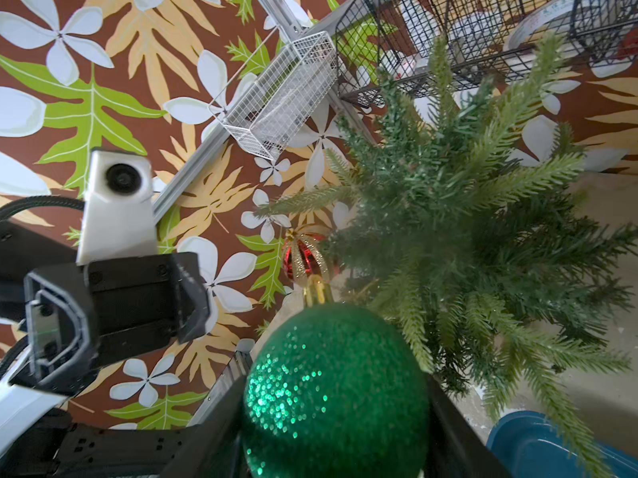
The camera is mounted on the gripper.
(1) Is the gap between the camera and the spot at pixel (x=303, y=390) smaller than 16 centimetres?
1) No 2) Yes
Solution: 2
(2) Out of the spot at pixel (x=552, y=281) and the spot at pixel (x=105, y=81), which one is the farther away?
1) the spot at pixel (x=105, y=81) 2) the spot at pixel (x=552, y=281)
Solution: 1
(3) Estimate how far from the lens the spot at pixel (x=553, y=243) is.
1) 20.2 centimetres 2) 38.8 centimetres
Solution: 1
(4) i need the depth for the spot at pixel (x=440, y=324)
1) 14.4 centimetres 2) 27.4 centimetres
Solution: 2
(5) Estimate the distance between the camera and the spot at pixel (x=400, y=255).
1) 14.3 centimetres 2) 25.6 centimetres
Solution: 2
